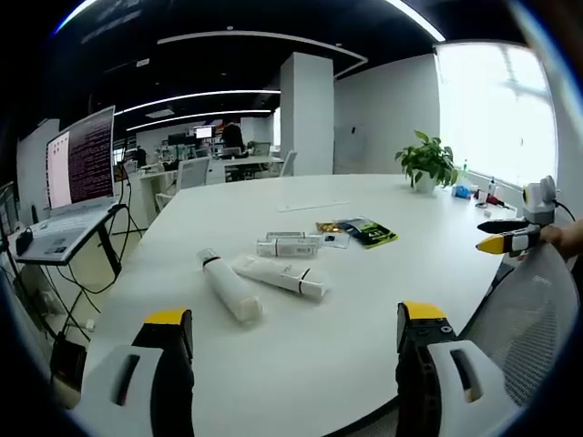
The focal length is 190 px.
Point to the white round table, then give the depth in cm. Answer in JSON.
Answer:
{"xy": [383, 273], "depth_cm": 32.5}

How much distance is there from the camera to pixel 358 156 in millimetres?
3515

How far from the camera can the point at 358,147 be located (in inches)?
136.63

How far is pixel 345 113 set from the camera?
362.5 centimetres

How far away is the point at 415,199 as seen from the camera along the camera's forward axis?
791 mm

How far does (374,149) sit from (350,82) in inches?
66.74

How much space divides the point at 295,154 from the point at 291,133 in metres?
1.079

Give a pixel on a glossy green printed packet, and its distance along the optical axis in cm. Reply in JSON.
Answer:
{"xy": [368, 233], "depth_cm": 47.3}

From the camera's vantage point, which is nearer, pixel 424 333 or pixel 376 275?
pixel 424 333

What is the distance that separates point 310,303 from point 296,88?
3.246 meters

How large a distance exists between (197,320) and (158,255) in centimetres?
24.2

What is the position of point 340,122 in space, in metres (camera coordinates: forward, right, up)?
(3.848, 1.007, 2.137)

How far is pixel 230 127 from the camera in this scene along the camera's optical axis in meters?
4.059

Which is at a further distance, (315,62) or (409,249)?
(315,62)

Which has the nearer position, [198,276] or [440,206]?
[198,276]

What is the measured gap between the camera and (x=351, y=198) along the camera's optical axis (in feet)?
2.555

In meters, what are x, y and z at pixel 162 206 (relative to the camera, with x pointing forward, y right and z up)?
(1.628, -1.354, 0.121)

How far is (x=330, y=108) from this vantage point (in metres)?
2.951

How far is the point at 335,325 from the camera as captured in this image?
0.226 m

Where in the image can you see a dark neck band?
[209, 260]
